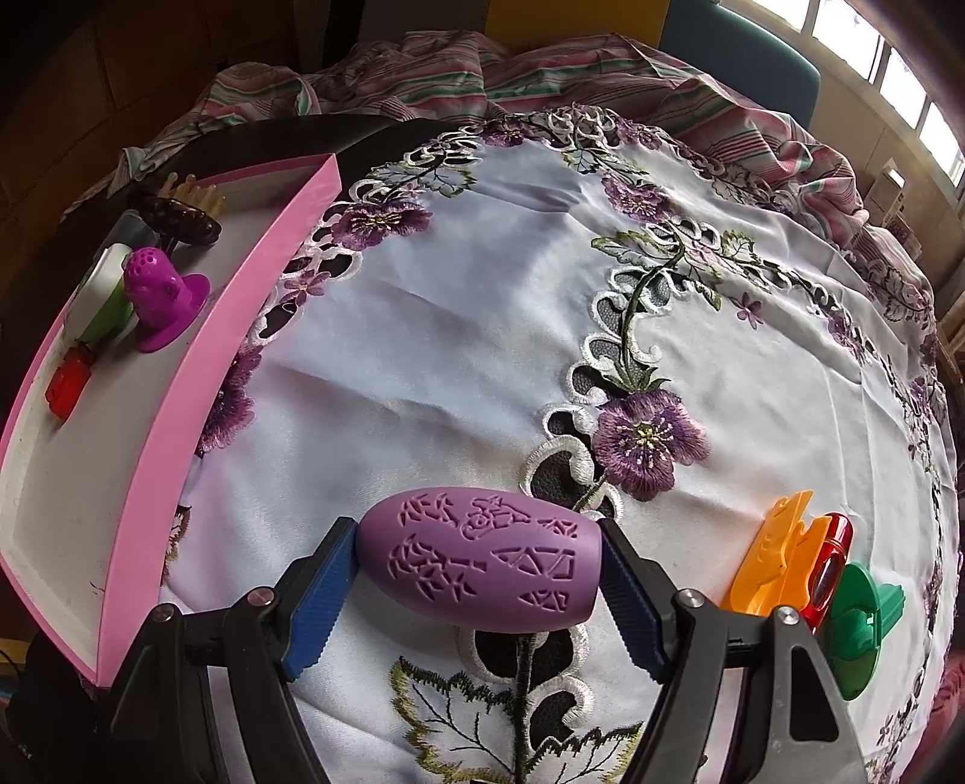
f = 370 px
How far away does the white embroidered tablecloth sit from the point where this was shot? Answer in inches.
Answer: Approx. 6.8 inches
